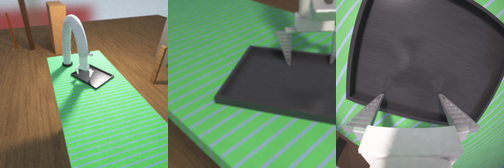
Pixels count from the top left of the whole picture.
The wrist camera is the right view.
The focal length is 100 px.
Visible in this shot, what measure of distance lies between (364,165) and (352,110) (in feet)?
8.858

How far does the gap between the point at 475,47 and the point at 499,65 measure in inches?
2.62

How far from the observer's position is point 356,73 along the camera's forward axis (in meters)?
0.138

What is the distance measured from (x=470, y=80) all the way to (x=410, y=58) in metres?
0.102

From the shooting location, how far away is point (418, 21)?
0.119 metres

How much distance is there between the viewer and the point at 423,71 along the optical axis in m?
0.146

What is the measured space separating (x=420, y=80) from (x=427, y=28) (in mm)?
74

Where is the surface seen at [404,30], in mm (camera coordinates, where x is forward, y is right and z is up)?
(122, -19, 71)

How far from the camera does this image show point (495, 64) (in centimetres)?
15.0

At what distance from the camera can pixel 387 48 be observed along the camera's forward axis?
12.9 centimetres

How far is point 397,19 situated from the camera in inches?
4.55

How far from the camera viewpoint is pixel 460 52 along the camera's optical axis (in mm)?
139

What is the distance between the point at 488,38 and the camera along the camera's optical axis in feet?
0.433

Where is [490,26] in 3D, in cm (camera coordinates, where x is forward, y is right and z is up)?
(12.4, 11.8, 9.2)

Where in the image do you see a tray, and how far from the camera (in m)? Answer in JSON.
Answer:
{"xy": [427, 57], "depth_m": 0.139}
